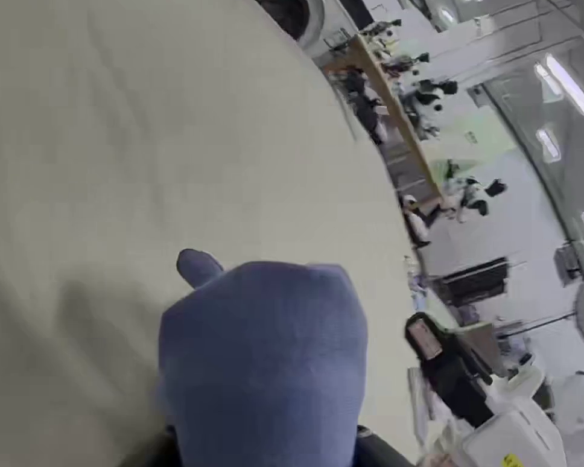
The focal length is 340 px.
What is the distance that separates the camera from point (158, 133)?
0.287 meters

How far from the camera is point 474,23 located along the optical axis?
5579 mm

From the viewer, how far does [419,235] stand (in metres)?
4.254

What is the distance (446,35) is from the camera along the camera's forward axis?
583.1cm

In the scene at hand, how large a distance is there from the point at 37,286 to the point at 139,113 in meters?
0.181

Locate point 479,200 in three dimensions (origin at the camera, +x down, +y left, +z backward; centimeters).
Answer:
(-45.0, -234.6, -392.4)

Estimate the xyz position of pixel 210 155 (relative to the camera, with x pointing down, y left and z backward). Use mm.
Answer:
(-82, 83, -345)

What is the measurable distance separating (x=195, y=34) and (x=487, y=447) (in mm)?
582

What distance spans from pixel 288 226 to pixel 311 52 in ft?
4.247

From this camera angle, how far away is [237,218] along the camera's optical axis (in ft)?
1.137

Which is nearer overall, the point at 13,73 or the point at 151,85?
the point at 13,73

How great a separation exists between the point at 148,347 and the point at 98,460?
0.267 feet

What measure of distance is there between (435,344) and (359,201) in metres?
0.530

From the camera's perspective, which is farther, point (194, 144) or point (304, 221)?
point (304, 221)

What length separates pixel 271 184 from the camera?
0.440 metres

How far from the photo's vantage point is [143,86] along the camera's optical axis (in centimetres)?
28.9

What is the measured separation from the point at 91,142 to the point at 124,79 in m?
0.091

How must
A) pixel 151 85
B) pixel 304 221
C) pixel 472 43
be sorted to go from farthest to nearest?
pixel 472 43 > pixel 304 221 > pixel 151 85

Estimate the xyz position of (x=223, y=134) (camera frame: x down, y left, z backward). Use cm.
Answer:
(-11.6, 7.8, -38.4)

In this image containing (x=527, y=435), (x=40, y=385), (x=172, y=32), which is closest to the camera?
(x=40, y=385)

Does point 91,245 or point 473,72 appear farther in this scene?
point 473,72

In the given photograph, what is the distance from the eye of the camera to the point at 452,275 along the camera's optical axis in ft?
17.144

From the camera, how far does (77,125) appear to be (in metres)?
0.209
